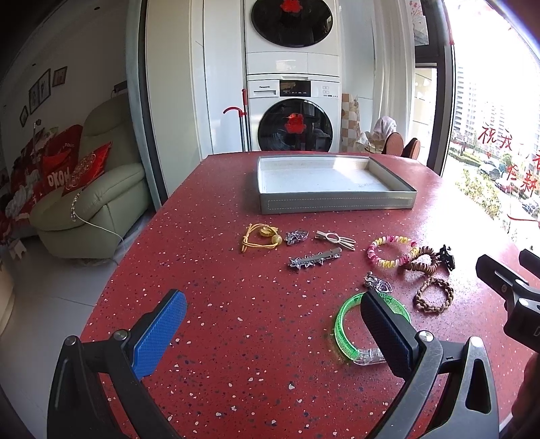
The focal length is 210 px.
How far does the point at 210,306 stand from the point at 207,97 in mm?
1326

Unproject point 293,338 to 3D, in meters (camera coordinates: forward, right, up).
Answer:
(0.163, 0.019, -0.093)

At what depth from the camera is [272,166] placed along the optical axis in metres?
0.48

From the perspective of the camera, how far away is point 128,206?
92.7 cm

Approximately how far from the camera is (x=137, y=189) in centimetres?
99.5

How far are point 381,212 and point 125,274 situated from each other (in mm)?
407

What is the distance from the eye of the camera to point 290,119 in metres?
1.17

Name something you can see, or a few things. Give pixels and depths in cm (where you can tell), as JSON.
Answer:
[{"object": "yellow cord tie", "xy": [260, 236]}, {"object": "empty grey tray", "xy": [334, 199], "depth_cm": 31.2}, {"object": "red speckled table", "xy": [236, 338], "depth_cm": 16.4}, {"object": "green bangle", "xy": [341, 328]}, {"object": "silver spiked clip", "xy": [314, 259], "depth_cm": 23.1}, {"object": "beige clip", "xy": [336, 238], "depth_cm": 27.0}]

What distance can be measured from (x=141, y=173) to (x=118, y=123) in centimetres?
52.6

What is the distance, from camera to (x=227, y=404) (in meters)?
0.11

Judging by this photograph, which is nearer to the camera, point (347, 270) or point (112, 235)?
point (347, 270)

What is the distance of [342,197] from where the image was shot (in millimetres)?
310

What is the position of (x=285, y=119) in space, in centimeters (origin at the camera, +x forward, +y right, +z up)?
(117.7, 8.1, 69.9)

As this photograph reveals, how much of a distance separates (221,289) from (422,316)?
0.22 m

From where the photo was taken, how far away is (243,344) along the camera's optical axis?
15.9cm

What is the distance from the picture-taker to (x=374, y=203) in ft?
1.05

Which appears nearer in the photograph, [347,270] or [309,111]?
[347,270]

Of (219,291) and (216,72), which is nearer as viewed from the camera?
(219,291)
